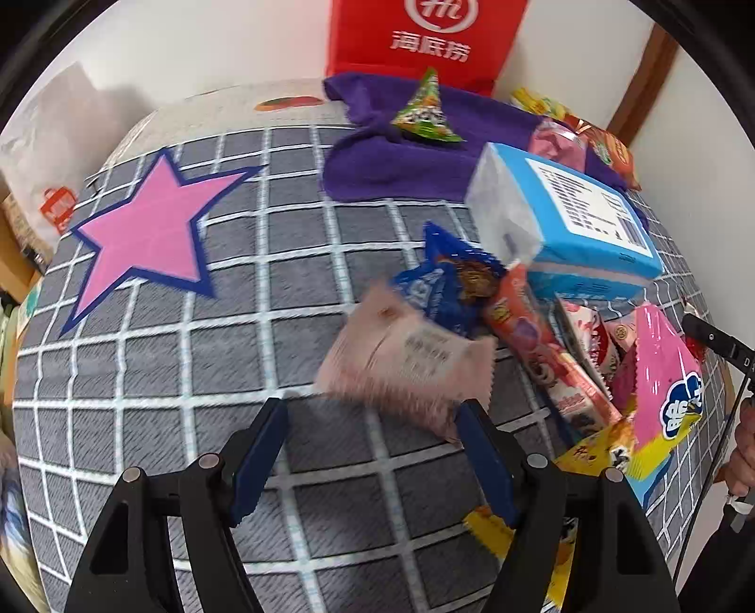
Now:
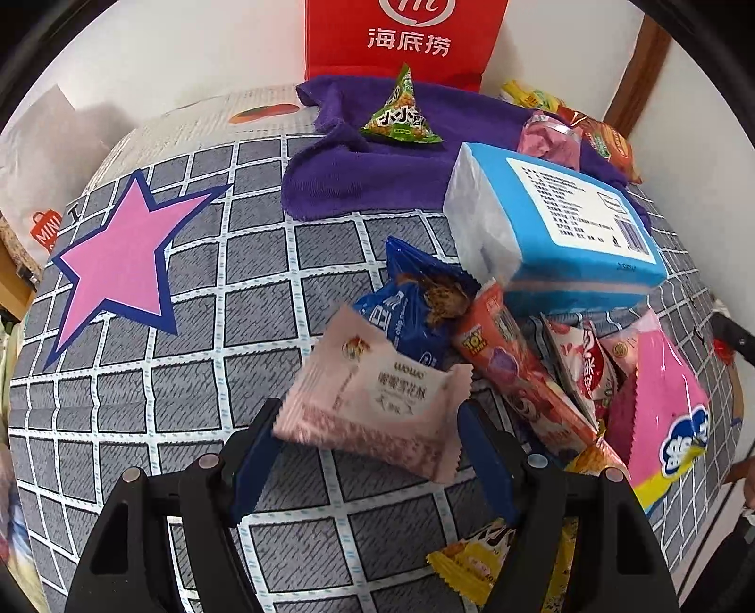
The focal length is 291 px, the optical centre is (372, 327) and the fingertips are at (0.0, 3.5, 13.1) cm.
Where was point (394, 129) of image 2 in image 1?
[419, 126]
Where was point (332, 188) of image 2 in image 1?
[368, 174]
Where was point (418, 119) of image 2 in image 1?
[442, 119]
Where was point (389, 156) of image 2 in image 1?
[419, 150]
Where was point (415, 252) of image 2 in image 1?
[449, 234]
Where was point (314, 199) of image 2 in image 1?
[350, 183]
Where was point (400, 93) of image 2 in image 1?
[426, 94]
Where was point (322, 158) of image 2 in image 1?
[361, 147]
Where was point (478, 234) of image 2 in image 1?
[502, 222]
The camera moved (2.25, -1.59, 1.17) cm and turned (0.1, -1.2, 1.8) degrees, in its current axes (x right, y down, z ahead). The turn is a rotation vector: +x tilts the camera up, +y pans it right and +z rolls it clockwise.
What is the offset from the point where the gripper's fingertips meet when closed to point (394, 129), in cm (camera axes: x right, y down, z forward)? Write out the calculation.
Match in image 1: (419, 126)
Lens distortion: too large to triangulate
Depth by eye ≈ 19.4 cm
Right of the camera ≈ 1.8 cm
Down from the camera ≈ -16.0 cm
Offset = (right, down, depth) - fingertips = (1.8, -16.0, 19.4) - (0.0, 3.5, 13.1) = (1.8, -19.5, 6.3) cm
Between the fingers? no
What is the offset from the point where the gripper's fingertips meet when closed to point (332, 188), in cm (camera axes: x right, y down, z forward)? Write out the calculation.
Match in image 1: (368, 174)
Lens distortion: too large to triangulate
Depth by eye ≈ 15.7 cm
Right of the camera ≈ -2.4 cm
Down from the camera ≈ -8.3 cm
Offset = (right, down, depth) - fingertips = (-2.4, -8.3, 15.7) - (0.0, 3.5, 13.1) = (-2.4, -11.8, 2.6) cm
Between the fingers? no
